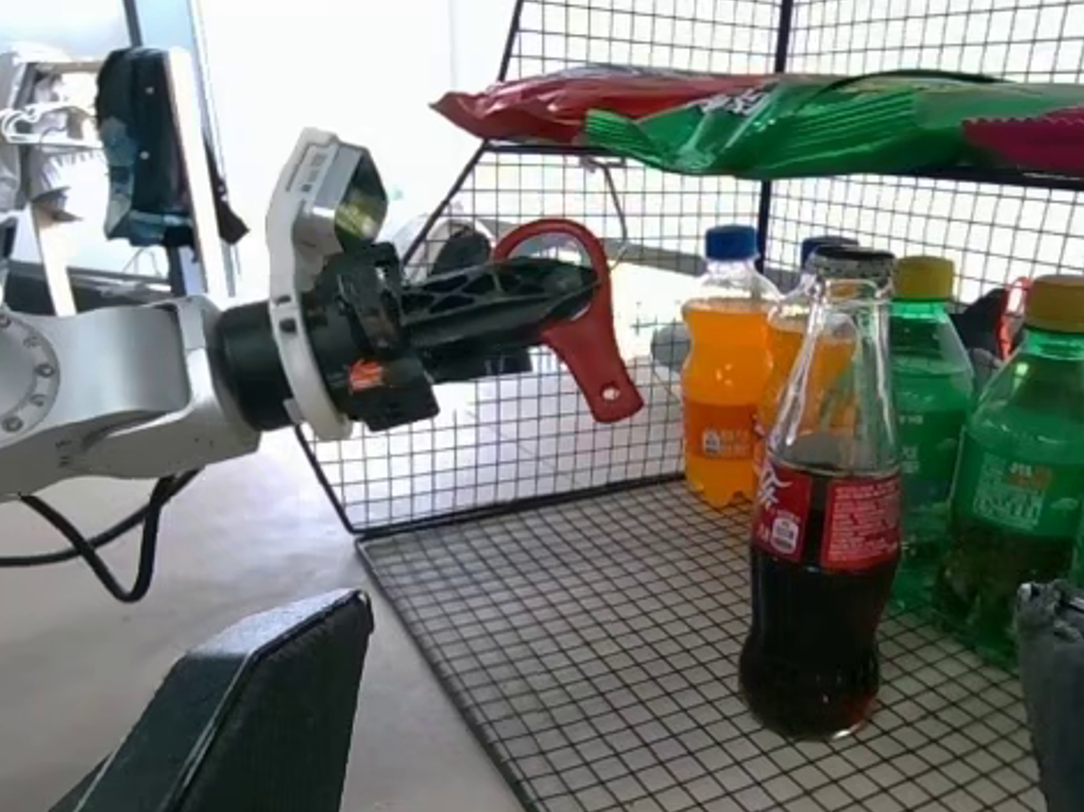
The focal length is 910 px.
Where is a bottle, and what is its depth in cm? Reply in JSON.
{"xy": [819, 534], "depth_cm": 31.7}
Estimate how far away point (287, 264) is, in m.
0.328
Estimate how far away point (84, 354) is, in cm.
31.5
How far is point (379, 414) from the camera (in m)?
0.354
